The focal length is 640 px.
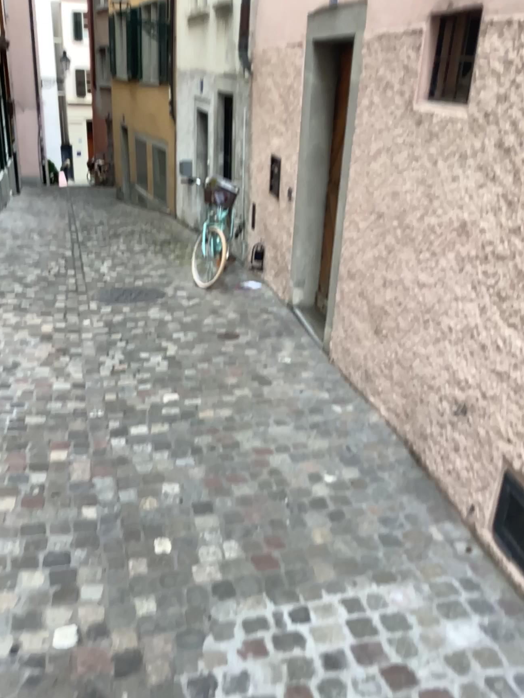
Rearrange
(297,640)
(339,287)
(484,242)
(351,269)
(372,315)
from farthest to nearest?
1. (339,287)
2. (351,269)
3. (372,315)
4. (484,242)
5. (297,640)

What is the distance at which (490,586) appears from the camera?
7.53 ft

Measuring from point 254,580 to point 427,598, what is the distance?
612 millimetres

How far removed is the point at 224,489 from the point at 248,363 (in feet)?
5.66

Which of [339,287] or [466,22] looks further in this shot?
[339,287]

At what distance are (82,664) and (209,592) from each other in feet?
1.61

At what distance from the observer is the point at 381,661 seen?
6.50 ft

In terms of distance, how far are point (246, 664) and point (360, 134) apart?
294 cm

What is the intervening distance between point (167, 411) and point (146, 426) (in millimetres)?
229

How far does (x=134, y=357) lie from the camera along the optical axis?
15.0 ft

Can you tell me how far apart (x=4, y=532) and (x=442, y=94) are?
2.74 m

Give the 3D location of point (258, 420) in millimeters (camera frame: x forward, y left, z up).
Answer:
(3611, 23, -407)

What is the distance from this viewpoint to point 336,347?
4.34m

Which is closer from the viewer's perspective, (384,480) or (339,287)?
(384,480)

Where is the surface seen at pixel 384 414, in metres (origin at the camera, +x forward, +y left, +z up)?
(3.42, -0.66, -0.35)

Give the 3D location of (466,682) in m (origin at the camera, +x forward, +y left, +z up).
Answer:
(1.92, -0.61, -1.00)

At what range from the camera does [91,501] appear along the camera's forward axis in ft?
9.07

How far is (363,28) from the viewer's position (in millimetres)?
3720

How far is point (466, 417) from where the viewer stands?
8.34ft

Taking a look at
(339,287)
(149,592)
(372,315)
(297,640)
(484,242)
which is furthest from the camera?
(339,287)

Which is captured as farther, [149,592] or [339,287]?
[339,287]

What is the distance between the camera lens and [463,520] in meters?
2.54

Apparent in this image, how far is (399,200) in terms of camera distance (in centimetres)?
321
